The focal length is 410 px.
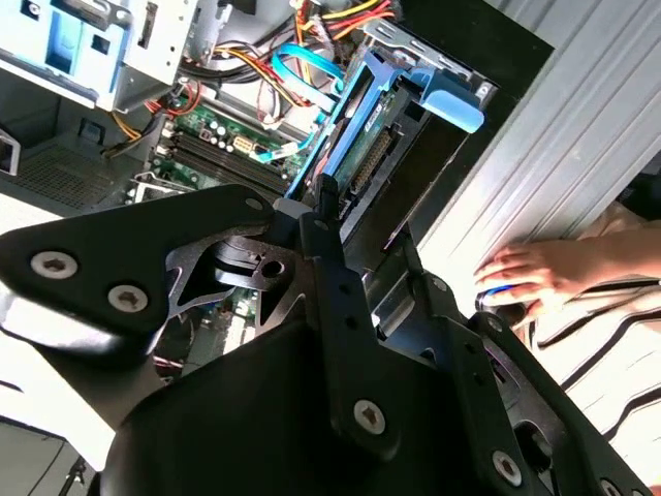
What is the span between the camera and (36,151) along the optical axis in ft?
1.274

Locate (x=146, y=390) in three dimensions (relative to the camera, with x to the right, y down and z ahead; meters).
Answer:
(-0.030, 0.024, 0.067)

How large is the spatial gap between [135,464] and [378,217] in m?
0.102

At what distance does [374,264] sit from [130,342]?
9.2 centimetres

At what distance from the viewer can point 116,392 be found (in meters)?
0.065

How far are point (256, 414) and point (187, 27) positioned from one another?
27.1cm

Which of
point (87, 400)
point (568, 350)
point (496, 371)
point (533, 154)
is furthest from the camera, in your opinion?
point (568, 350)

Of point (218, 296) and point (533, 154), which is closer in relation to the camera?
point (218, 296)

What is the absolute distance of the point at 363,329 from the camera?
0.084 meters

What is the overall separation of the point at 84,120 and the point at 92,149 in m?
0.033

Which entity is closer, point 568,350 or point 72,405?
point 72,405

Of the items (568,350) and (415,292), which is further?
(568,350)

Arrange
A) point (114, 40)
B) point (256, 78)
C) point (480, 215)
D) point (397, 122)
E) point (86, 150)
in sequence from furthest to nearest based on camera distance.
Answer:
point (480, 215) > point (86, 150) > point (256, 78) > point (114, 40) > point (397, 122)

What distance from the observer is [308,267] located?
0.324ft

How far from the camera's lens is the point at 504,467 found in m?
0.069

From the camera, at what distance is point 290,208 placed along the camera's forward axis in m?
0.128

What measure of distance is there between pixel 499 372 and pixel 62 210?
1.183 feet

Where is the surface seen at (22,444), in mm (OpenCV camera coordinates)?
(-1140, 738, 1501)

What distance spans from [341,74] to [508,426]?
1.017ft

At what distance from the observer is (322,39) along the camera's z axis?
0.259 m

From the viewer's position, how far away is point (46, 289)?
6.3 centimetres

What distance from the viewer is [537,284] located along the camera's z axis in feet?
1.617

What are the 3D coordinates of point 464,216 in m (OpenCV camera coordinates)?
(0.170, -0.037, 0.515)
